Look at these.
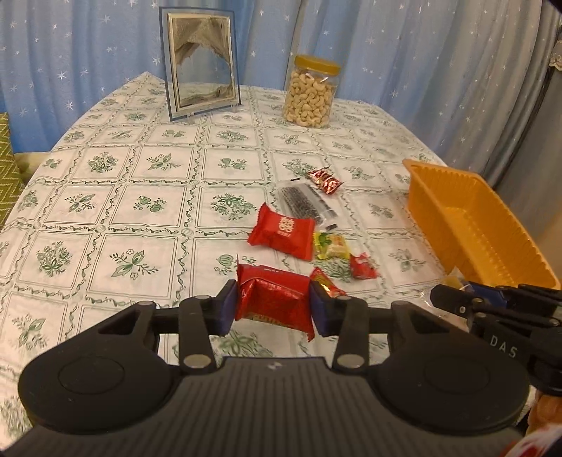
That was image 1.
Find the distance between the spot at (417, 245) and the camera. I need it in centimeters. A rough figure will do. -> 31
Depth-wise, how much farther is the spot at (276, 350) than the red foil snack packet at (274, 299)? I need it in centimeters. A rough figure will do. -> 5
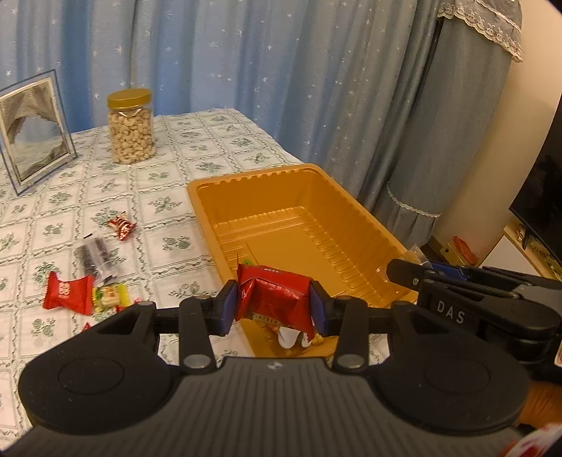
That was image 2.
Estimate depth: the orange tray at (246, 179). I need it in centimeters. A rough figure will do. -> 37
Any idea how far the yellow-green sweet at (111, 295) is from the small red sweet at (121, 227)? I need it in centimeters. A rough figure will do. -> 11
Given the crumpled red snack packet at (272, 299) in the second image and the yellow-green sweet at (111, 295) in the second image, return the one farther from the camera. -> yellow-green sweet
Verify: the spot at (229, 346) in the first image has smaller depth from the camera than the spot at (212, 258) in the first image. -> yes
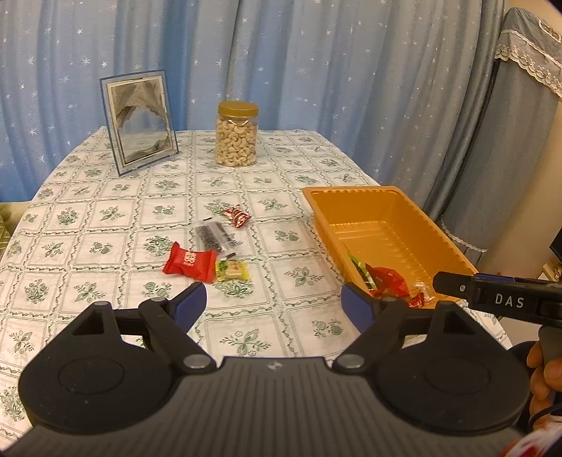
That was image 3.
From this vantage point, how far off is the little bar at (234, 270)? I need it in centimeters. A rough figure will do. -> 34
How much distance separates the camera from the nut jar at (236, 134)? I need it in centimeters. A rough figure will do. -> 55
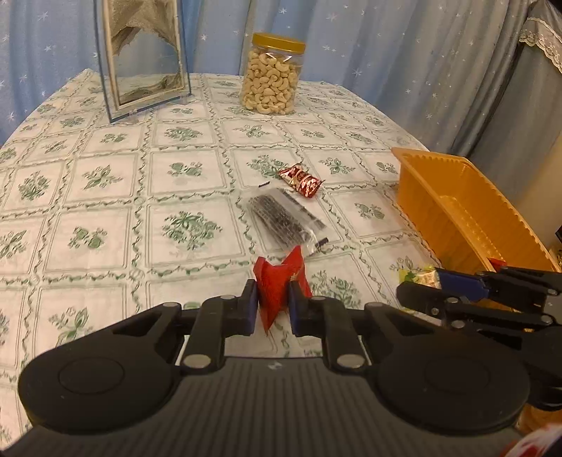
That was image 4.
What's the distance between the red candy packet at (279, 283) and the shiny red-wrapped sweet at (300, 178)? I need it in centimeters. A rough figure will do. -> 18
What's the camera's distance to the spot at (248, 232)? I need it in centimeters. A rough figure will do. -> 24
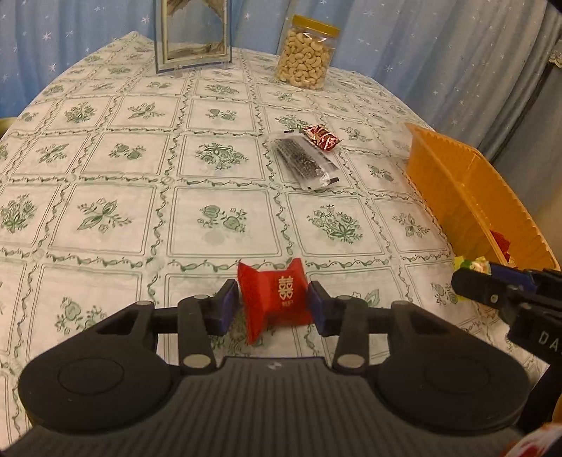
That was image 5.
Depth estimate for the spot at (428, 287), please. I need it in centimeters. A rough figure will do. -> 21
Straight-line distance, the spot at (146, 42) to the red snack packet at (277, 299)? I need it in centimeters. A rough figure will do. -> 69
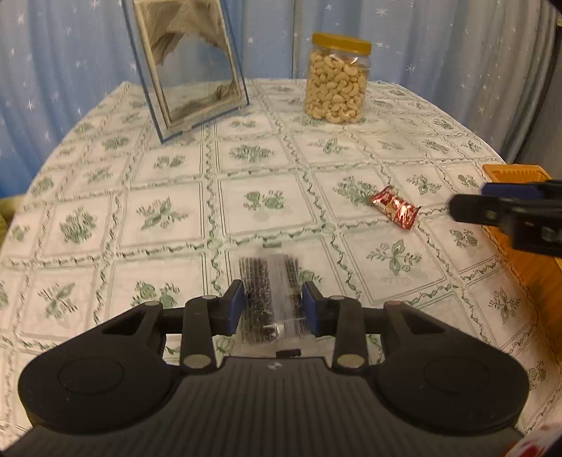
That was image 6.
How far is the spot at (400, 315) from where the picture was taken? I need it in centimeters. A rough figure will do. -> 8
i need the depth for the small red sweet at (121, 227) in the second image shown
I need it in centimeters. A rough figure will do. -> 33
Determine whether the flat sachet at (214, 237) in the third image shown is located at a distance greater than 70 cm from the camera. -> no
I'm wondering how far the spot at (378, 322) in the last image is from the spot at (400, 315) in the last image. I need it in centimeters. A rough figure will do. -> 1
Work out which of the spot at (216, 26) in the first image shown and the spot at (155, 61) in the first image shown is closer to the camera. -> spot at (216, 26) in the first image shown
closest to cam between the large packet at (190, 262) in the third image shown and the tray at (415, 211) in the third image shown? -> large packet
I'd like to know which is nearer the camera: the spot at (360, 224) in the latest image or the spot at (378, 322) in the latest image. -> spot at (378, 322) in the latest image
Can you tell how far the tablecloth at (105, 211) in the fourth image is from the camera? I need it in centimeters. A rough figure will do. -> 22
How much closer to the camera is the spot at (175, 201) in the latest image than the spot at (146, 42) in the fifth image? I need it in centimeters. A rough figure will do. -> 25
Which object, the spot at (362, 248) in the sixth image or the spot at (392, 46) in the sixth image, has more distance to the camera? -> spot at (392, 46) in the sixth image
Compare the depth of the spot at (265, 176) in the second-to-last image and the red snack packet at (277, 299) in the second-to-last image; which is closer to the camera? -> red snack packet at (277, 299) in the second-to-last image
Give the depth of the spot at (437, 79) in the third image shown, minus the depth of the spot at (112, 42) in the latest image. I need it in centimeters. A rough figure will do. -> 52
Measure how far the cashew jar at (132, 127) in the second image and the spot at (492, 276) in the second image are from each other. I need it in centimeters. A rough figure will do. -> 56
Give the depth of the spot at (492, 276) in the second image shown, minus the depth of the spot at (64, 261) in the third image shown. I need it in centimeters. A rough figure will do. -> -17
